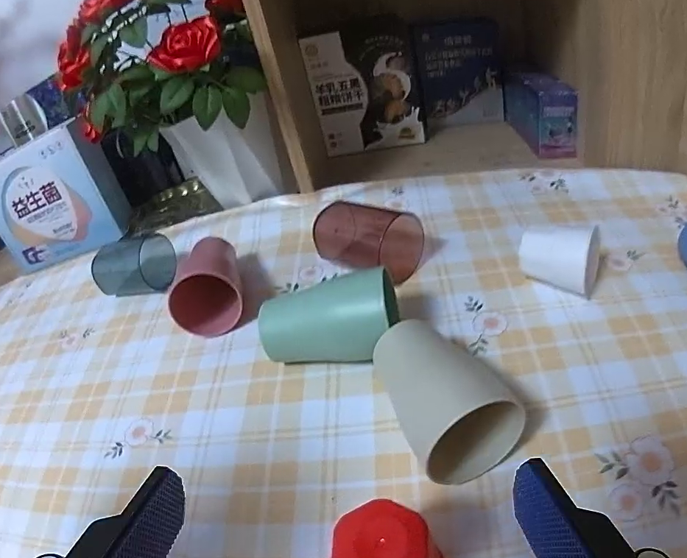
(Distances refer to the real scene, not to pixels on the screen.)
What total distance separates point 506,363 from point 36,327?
60.2cm

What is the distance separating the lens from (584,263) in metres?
0.342

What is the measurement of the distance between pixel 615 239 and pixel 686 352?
0.550ft

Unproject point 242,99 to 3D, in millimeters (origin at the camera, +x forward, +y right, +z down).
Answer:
(469, -109, -202)

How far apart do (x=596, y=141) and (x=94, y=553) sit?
69.5 cm

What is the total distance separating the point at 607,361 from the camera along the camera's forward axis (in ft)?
1.042

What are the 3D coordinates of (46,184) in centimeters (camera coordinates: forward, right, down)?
(66.3, -51.3, -18.6)

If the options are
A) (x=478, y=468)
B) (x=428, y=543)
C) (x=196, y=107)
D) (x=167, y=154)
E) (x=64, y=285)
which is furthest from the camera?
(x=167, y=154)

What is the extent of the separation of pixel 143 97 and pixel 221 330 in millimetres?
295

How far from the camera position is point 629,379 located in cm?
29.9

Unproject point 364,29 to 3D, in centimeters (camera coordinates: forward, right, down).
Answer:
(65.8, 3.2, -40.6)

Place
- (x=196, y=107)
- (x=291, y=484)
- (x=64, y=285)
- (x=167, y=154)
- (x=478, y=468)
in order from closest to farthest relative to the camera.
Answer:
(x=478, y=468)
(x=291, y=484)
(x=196, y=107)
(x=64, y=285)
(x=167, y=154)

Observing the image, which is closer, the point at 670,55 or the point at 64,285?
the point at 670,55

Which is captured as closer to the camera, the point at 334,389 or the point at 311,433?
the point at 311,433

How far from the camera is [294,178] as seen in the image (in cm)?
64.8

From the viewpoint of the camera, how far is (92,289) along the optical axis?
574 mm

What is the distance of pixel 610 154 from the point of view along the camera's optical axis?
1.768 ft

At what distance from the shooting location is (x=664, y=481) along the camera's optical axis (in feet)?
0.745

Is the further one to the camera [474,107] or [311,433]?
[474,107]

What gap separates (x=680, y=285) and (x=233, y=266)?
1.490 feet

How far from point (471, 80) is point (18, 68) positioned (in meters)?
0.983

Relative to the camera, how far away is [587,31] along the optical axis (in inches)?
19.37

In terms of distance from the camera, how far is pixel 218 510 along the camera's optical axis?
28.3 centimetres
